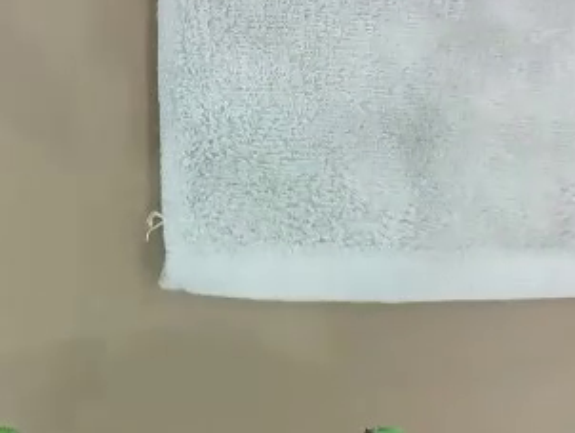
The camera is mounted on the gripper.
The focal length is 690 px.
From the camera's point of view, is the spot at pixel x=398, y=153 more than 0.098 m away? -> yes
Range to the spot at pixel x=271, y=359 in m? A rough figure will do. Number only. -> 0.23
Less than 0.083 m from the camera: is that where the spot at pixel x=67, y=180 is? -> no
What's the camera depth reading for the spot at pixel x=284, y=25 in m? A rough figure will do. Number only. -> 0.20
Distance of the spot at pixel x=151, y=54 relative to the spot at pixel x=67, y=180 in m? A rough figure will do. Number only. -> 0.05
